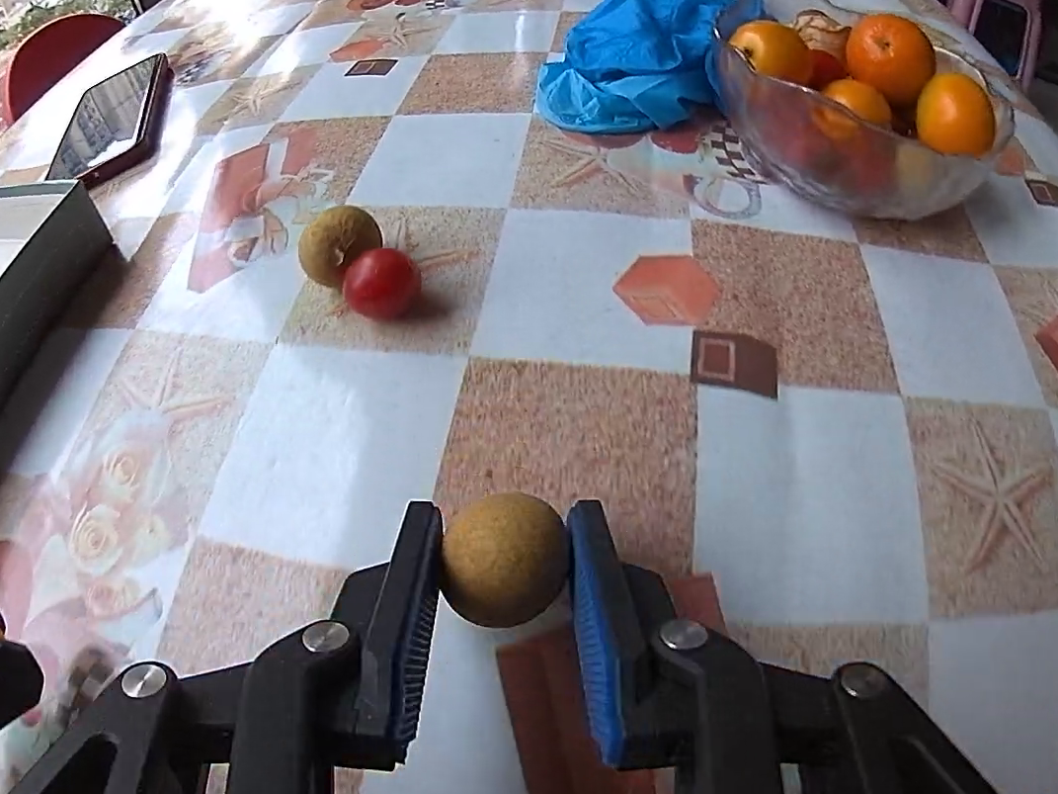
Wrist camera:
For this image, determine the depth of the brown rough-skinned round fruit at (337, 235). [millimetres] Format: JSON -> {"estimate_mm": 175}
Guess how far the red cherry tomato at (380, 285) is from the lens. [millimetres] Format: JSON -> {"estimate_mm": 171}
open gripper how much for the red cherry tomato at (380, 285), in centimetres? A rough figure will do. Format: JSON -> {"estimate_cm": 2}
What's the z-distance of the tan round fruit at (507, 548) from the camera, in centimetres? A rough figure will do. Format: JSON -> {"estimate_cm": 10}
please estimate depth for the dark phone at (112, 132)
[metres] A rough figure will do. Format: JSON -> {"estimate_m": 0.29}
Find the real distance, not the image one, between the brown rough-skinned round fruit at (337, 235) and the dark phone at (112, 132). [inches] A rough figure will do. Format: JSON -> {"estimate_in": 9}
